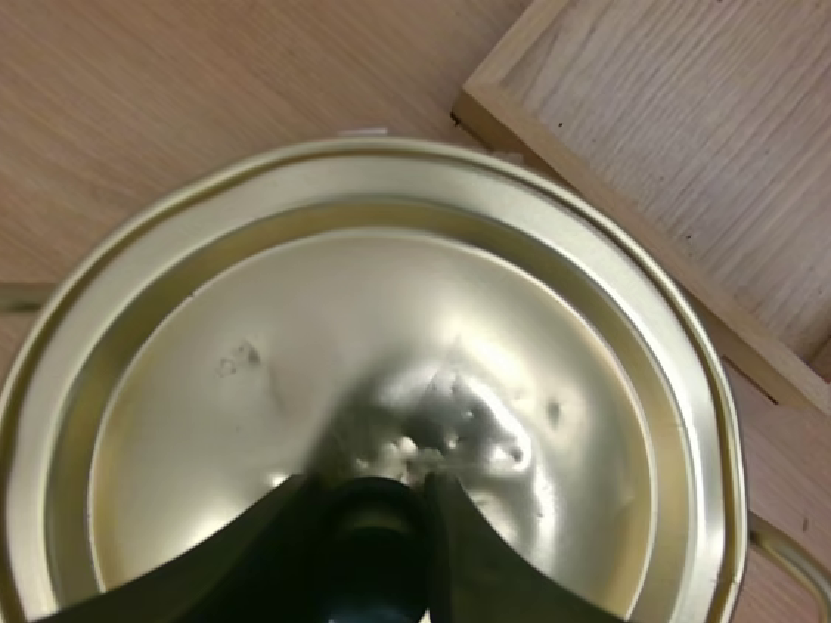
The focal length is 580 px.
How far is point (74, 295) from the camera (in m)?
0.124
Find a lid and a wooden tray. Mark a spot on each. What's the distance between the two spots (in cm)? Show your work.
Lid: at (416, 291), depth ≈ 13.3 cm
Wooden tray: at (728, 129), depth ≈ 19.3 cm
Gap in the image plane ≈ 12.1 cm
Depth gap = 19.3 − 13.3 = 6.0 cm
Total distance = √(gap in the image plane² + depth gap²) = √(12.1² + 6.0²) = 13.5 cm
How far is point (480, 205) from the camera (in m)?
0.129
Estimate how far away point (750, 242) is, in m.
0.198
